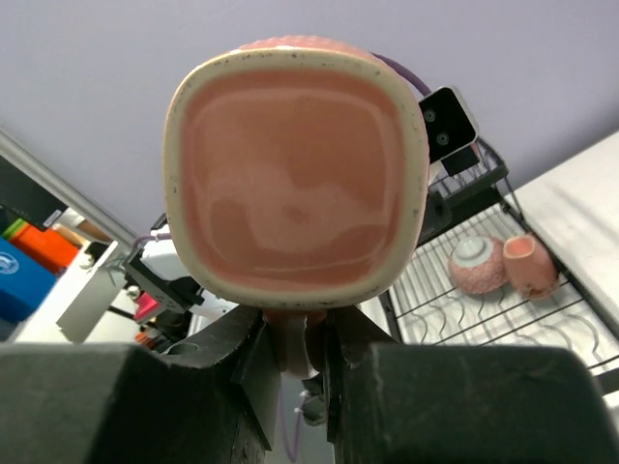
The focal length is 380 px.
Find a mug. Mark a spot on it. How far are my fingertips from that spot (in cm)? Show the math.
Where the fingertips would meet: at (303, 277), depth ≈ 14.9 cm
Mug: at (295, 139), depth ≈ 8.5 cm
Ahead = object depth − fingertip depth = 8.5 − 14.9 = -6.4 cm
Right of the fingertips ≈ 0.0 cm
Down from the fingertips ≈ -3.9 cm
Total distance = √(ahead² + right² + down²) = √((-6.4)² + 0.0² + (-3.9)²) = 7.5 cm
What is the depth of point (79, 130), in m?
0.688
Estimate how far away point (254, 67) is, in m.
0.079
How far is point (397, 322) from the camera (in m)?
0.706
